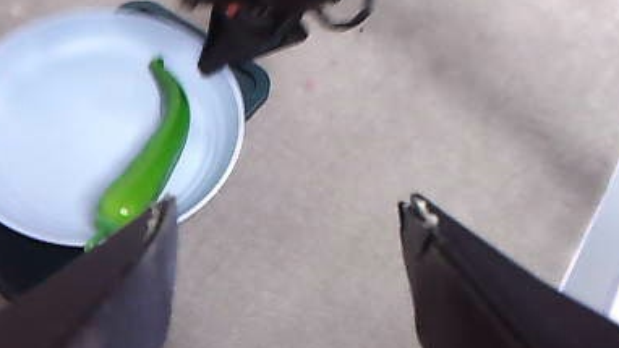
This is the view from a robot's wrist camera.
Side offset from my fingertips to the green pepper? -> Estimate: 4.3 in to the left.
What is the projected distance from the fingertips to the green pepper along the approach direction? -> Still 13.7 in.
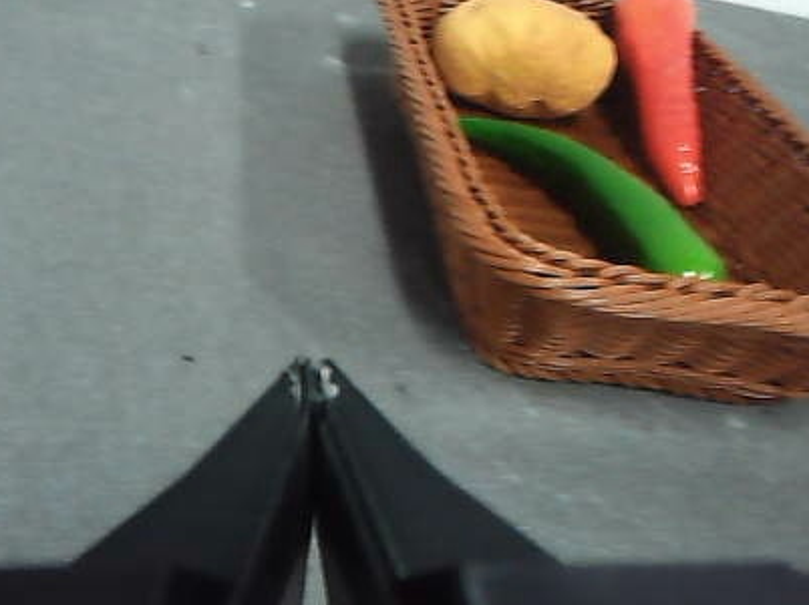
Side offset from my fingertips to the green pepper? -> Estimate: 5.0 in to the right.
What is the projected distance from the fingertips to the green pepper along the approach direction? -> Still 9.0 in.
